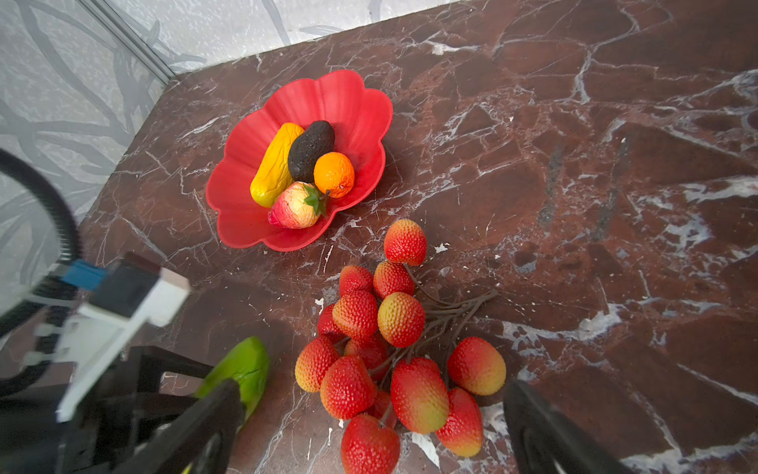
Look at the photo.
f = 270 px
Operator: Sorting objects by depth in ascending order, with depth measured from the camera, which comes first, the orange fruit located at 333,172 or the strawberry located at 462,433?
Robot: The strawberry.
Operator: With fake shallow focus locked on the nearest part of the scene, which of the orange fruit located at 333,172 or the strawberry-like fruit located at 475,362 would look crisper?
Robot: The strawberry-like fruit.
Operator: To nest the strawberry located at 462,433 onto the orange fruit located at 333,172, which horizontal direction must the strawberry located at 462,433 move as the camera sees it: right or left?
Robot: Left.
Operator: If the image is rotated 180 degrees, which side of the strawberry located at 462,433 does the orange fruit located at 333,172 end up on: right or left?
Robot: Right.
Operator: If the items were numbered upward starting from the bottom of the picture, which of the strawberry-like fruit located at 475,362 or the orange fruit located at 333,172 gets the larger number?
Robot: The orange fruit.
